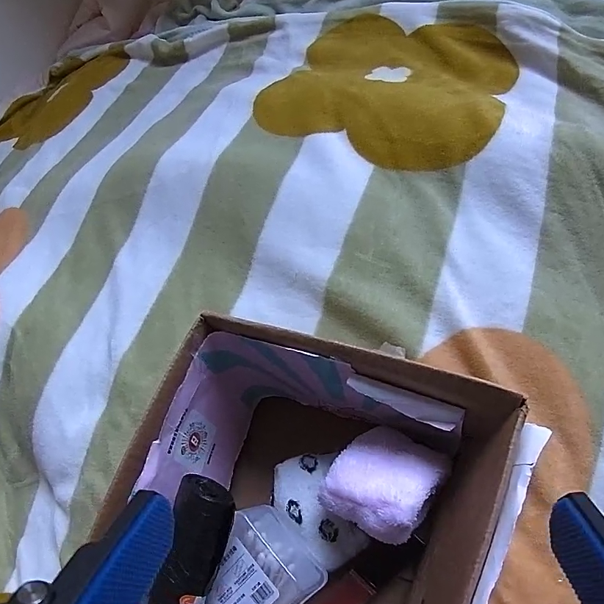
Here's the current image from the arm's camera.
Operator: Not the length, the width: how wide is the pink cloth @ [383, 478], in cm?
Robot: approximately 5.0 cm
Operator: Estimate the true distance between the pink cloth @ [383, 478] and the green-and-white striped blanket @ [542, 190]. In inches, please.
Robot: approximately 9.7 in
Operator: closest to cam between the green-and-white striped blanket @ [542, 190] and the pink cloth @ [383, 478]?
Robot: the pink cloth
